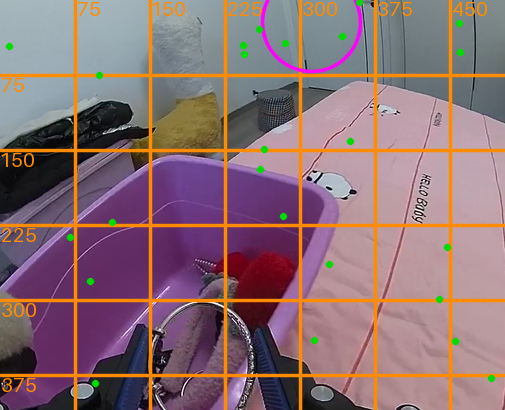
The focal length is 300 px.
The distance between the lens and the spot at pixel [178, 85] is 5.1 ft.
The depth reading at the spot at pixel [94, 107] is 3.5 ft.
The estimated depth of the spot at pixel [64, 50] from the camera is 3.9 ft.
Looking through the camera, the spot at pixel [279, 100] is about 6.4 ft away.
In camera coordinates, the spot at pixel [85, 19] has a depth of 4.0 ft.
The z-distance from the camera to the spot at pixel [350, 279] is 1.4 ft.
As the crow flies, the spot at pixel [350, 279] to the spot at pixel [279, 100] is 5.6 ft.
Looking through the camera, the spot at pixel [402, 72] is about 6.1 ft away.
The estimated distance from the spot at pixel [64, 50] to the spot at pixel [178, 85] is 2.1 ft.
